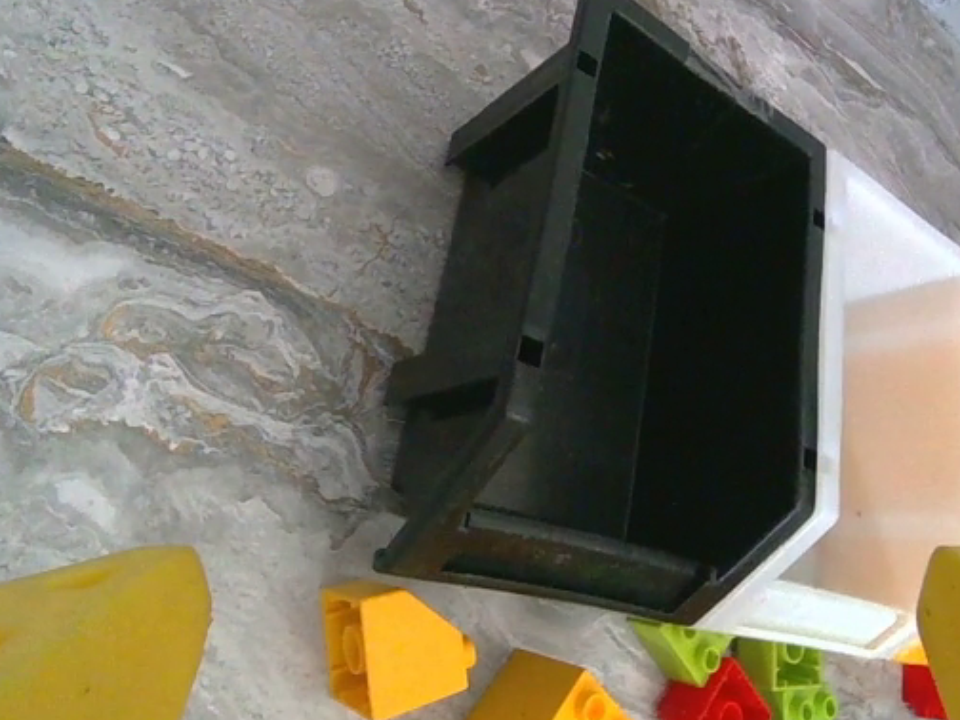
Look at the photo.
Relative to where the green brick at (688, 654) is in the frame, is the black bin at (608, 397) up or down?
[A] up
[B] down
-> [A]
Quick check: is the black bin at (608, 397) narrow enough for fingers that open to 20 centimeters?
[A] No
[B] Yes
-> [B]
